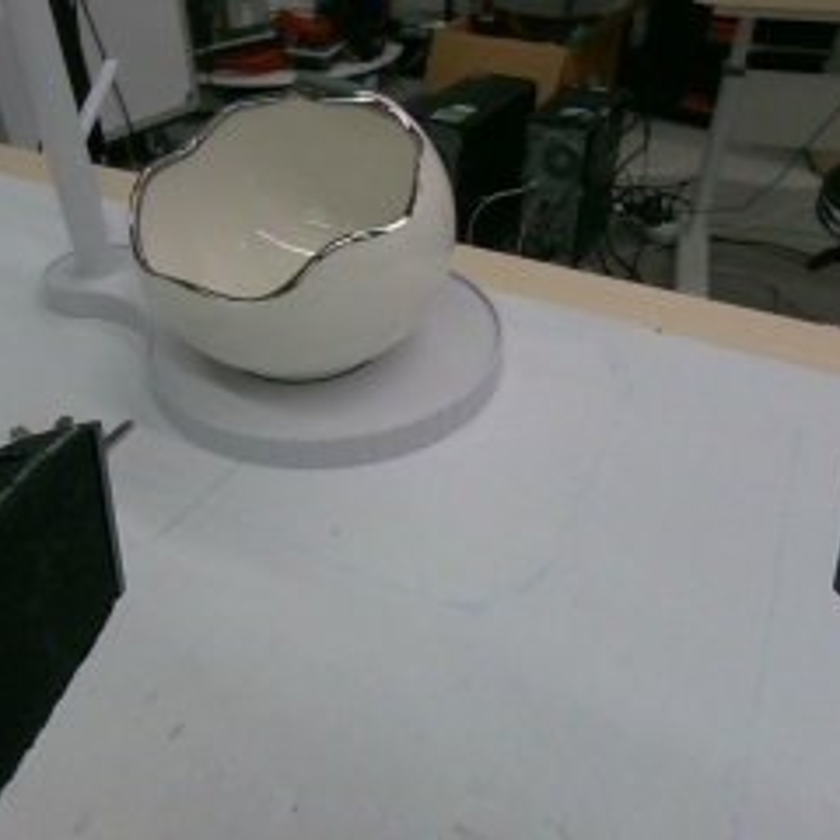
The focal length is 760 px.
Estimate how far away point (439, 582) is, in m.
0.262
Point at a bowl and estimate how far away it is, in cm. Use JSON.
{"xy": [285, 225], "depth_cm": 36.9}
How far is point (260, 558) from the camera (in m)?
0.271
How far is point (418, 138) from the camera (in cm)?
30.3
